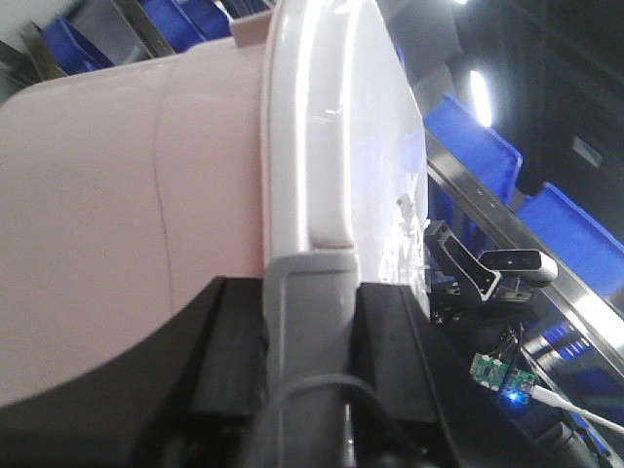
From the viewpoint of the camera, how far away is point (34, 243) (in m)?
0.174

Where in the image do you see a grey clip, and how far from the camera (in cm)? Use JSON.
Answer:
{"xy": [304, 341], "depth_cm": 10.2}

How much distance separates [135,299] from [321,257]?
79 millimetres

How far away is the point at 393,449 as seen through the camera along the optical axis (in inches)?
2.99

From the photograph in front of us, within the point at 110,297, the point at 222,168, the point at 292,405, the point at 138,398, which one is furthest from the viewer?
the point at 110,297

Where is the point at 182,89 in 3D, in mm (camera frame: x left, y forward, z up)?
(37, 153, 39)

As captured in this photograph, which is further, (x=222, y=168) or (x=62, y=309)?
(x=62, y=309)

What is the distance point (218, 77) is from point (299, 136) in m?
0.061

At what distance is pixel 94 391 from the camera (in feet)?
0.222

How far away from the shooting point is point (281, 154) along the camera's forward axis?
9.9cm

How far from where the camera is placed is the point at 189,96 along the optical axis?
14.8 centimetres

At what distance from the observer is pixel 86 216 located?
15.8cm

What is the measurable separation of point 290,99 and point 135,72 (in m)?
0.096

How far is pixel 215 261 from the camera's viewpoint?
0.126 metres

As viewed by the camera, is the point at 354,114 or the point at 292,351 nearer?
the point at 292,351

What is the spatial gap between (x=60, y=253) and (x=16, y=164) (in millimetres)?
38

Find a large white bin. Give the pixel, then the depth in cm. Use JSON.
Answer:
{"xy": [118, 215], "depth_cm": 14.9}

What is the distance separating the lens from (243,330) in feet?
0.306

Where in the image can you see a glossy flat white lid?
(361, 146)

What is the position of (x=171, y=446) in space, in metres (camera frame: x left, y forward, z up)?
(0.019, 0.069, -0.033)
